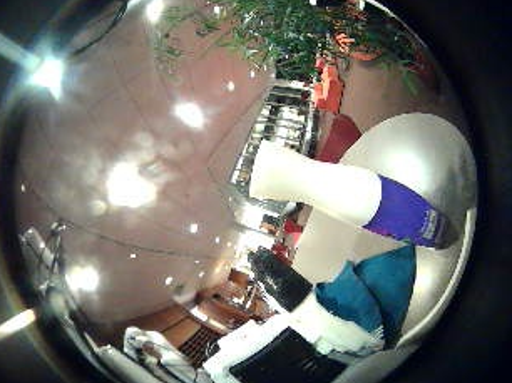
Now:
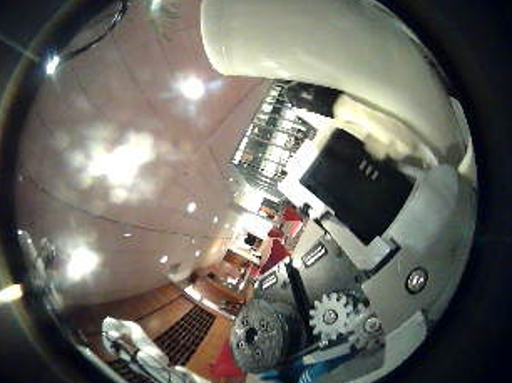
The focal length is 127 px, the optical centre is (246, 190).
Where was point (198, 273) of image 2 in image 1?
[203, 294]
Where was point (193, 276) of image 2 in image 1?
[198, 298]
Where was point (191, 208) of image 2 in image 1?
[193, 229]
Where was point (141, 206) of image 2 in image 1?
[144, 228]
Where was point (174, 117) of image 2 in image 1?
[175, 143]
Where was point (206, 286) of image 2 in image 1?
[212, 307]
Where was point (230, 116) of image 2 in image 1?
[225, 138]
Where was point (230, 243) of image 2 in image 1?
[233, 262]
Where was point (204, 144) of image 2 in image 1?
[204, 167]
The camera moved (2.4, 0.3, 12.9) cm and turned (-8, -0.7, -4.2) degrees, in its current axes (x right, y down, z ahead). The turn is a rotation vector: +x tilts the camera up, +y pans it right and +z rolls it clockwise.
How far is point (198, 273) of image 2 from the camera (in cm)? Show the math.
Same point in image 1: (203, 294)
Lens distortion: too large to triangulate
Depth ≈ 531.9 cm
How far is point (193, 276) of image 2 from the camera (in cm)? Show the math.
Same point in image 1: (198, 298)
Lens distortion: too large to triangulate
Depth ≈ 500.6 cm
